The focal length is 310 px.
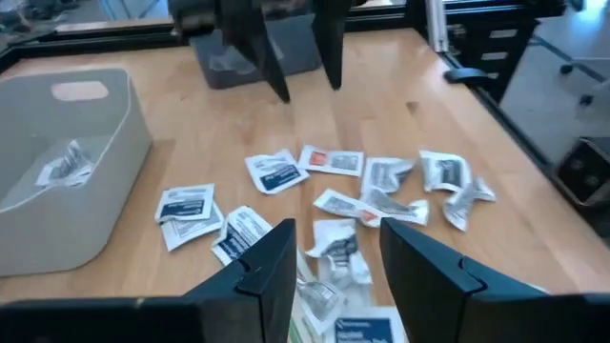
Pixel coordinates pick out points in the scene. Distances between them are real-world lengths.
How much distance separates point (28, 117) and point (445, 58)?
0.550m

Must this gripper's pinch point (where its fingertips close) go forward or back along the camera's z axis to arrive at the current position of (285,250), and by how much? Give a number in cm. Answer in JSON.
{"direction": "back", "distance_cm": 2.9}

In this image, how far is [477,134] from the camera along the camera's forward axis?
337 mm

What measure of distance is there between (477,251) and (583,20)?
3513 mm

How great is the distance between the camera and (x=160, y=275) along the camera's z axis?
0.771ft

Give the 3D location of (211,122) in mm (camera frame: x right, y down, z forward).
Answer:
(-119, -64, 381)

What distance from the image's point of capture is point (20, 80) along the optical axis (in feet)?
1.039

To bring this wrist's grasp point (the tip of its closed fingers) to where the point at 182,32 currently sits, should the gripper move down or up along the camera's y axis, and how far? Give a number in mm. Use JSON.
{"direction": "up", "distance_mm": 127}

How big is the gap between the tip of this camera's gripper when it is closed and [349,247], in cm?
13.2

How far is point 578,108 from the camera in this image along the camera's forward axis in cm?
178.0

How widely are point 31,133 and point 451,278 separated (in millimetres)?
439

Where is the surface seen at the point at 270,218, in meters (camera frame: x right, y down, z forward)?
(-0.032, 0.039, 0.269)

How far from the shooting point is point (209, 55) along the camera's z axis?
406 mm

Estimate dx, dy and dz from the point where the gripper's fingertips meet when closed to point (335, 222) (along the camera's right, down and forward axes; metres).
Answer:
(0.013, 0.021, 0.149)

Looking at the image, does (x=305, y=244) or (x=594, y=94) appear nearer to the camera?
(x=305, y=244)

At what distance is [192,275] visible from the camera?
23.4 centimetres

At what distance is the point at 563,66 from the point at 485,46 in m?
2.165

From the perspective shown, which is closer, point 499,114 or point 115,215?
point 115,215

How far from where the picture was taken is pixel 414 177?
29.3 centimetres

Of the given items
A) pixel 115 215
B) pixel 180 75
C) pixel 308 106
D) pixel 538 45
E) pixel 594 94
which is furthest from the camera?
pixel 538 45

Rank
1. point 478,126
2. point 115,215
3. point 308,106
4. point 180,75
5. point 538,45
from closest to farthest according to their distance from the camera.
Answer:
point 115,215 → point 478,126 → point 308,106 → point 180,75 → point 538,45

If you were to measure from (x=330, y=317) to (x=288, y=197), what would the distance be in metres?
0.115

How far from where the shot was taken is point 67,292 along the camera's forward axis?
22.9 centimetres

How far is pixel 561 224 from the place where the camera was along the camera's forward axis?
249 mm

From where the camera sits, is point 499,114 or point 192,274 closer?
point 192,274

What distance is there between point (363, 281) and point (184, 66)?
451 millimetres

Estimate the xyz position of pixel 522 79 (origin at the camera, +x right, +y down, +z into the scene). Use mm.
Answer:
(1442, -634, 2043)
